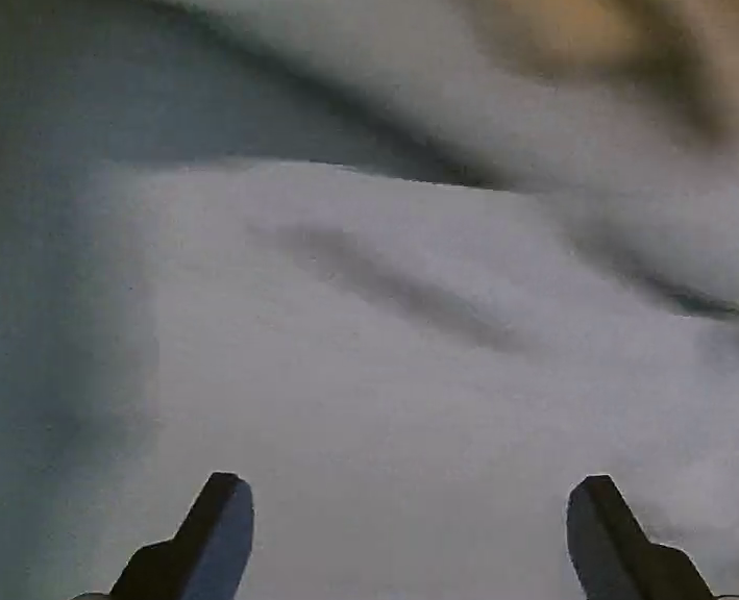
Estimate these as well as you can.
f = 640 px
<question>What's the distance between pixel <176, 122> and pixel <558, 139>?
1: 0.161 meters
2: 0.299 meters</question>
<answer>1: 0.161 meters</answer>
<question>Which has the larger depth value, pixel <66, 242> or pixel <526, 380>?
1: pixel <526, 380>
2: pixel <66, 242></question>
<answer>1: pixel <526, 380></answer>
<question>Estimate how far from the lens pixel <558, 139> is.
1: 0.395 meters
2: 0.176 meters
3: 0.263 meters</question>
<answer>3: 0.263 meters</answer>
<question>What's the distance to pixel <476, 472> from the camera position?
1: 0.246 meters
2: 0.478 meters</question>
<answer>1: 0.246 meters</answer>
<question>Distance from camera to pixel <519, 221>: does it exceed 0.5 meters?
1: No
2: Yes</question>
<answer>1: No</answer>
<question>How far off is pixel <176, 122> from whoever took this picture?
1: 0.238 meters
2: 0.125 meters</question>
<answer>1: 0.238 meters</answer>
